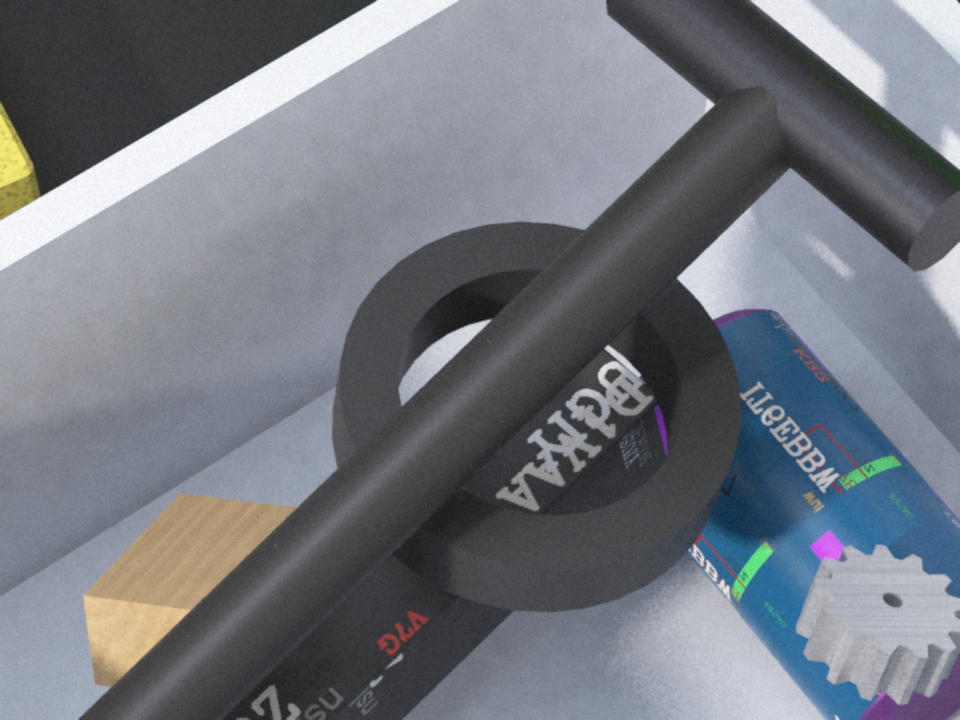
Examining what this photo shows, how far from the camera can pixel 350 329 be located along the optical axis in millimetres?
798

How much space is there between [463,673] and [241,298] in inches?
5.18

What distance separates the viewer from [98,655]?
777 millimetres

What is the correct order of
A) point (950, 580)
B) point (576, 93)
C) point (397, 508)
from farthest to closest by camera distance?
point (576, 93) > point (950, 580) > point (397, 508)

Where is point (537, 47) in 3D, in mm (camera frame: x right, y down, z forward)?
(16, -88, 844)

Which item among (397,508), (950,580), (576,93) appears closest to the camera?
(397,508)

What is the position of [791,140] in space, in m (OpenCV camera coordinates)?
(0.078, -0.055, 0.753)

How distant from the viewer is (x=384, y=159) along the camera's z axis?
83.8cm

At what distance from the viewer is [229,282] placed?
0.837 m

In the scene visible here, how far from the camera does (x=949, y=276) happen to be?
86.1 centimetres

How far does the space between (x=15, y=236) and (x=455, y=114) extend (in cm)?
14.3

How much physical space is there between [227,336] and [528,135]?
10.7cm

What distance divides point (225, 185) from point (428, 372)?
6.13 inches

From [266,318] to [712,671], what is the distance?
0.167 meters

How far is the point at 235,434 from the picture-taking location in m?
0.912

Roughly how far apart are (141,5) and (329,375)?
0.529 feet

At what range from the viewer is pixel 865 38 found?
2.708 feet

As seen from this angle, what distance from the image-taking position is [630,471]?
0.843m

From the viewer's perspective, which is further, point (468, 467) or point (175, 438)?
point (175, 438)

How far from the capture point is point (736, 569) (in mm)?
852

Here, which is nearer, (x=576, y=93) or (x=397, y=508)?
(x=397, y=508)

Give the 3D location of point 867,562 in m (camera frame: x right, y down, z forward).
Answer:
(0.104, 0.054, 0.808)

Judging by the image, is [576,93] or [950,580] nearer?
[950,580]
